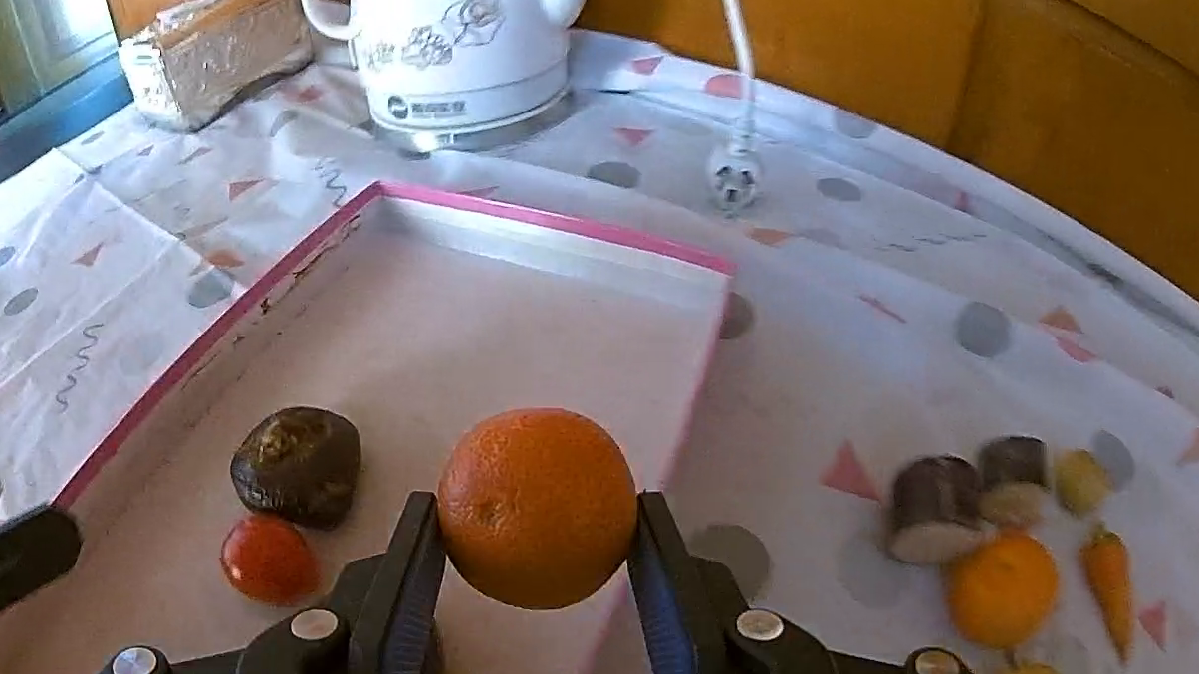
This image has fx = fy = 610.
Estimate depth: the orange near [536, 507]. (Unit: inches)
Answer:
Somewhere near 3.9 inches.
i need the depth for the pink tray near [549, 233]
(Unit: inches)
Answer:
Close to 10.9 inches.
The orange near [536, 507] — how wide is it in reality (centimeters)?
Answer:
Around 3.5 centimeters, I'd say.
